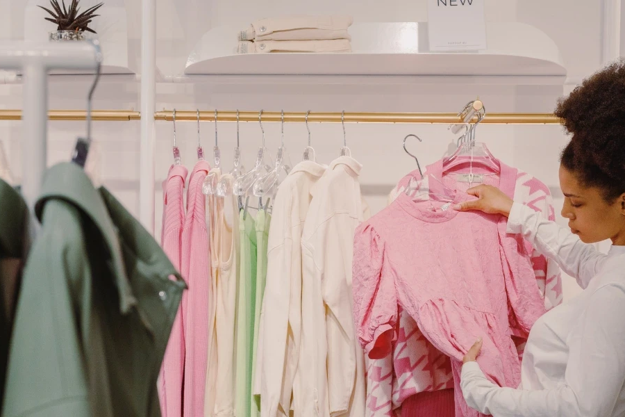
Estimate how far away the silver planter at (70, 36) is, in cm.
227.0
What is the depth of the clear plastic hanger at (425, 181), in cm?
188.6
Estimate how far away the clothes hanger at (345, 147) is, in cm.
206.7
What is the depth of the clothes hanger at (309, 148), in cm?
207.7
